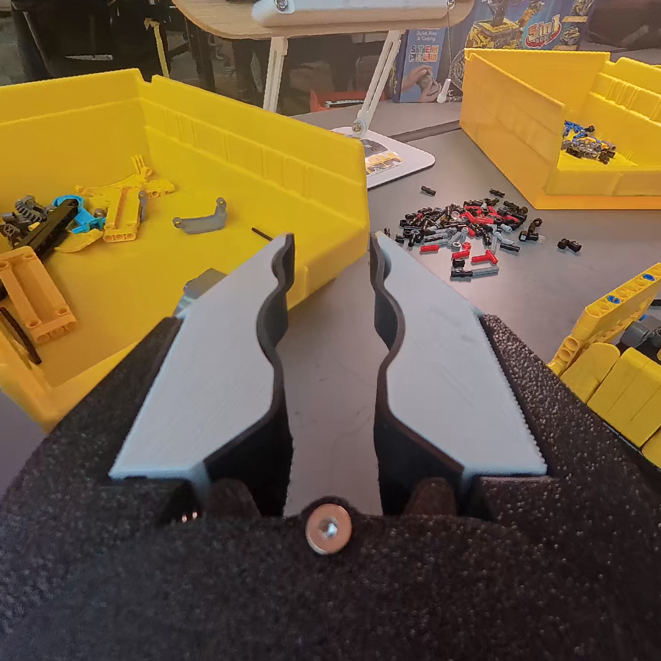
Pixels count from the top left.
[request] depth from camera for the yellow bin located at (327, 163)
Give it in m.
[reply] about 0.257 m
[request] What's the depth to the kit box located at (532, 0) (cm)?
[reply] about 55.0 cm
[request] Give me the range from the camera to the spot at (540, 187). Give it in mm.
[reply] about 364 mm
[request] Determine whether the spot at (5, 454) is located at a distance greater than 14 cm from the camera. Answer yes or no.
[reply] yes
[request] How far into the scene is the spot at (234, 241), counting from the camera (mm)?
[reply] about 328 mm
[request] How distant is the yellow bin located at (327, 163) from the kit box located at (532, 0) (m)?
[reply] about 0.596 m
